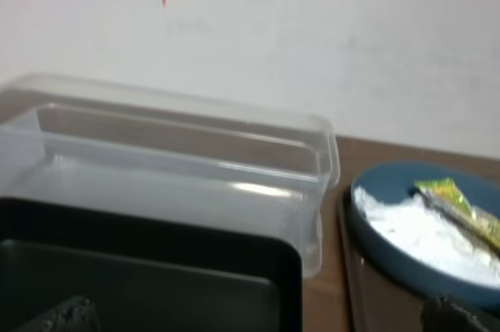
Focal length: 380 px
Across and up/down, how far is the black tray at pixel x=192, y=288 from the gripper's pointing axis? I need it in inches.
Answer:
left 2.1in and down 5.6in
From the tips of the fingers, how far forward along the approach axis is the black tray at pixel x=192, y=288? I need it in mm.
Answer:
approx. 167mm
